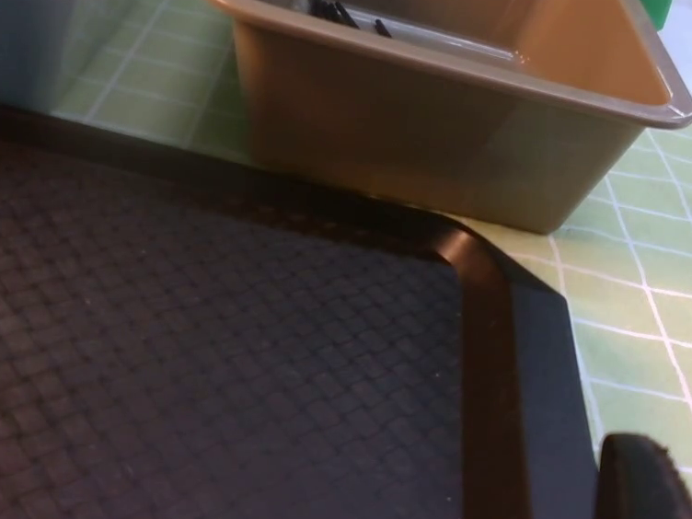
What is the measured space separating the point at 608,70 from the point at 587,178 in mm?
102

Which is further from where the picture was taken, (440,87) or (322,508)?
(440,87)

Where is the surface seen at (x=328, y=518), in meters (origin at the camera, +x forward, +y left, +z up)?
(0.256, 0.005, -0.079)

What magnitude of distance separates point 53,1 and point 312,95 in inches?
4.28

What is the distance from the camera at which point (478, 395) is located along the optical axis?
305 mm

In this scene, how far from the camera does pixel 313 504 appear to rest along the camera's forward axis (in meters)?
0.259

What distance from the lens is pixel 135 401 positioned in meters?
0.280

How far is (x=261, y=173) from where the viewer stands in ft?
1.304

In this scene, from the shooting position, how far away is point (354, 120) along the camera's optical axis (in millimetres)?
381

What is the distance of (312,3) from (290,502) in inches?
17.37

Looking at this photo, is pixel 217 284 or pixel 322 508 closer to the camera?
pixel 322 508

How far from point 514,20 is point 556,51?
0.061 meters

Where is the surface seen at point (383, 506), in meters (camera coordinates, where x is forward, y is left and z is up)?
(0.264, -0.012, -0.078)

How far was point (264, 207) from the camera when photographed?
385mm

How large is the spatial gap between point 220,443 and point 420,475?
6.6 cm

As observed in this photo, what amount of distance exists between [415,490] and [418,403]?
4.0cm

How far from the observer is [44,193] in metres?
0.359

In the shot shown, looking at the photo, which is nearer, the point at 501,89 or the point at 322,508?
the point at 322,508

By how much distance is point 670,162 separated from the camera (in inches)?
20.74

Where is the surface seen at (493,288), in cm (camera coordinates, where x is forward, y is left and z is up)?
(35.5, -6.3, -1.2)

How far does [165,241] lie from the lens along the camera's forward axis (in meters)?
0.349
